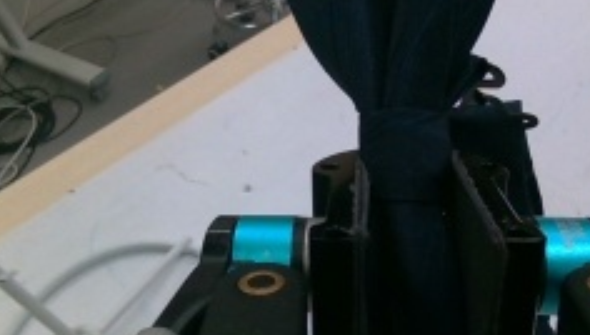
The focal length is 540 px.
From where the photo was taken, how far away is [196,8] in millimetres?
1835

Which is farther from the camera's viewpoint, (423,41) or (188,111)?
(188,111)

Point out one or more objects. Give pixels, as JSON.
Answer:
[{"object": "dark bow tie", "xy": [411, 61]}]

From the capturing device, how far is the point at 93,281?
32.5cm

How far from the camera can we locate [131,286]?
0.32 meters

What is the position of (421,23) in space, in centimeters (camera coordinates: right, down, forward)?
(2.0, -2.3, 8.4)

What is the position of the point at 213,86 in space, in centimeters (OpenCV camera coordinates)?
(-6.5, -6.6, 45.4)

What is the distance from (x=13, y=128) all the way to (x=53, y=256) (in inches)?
53.87

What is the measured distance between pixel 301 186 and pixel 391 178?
0.26 m

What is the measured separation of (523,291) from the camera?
66 millimetres

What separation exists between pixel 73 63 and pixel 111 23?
0.29 metres

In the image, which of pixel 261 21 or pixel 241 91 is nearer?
pixel 241 91

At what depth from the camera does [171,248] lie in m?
0.33

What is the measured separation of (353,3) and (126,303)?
0.869 ft

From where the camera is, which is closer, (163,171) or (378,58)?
(378,58)

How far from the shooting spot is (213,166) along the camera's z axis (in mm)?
373

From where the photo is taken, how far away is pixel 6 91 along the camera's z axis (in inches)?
66.93

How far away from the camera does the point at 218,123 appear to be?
0.40 metres
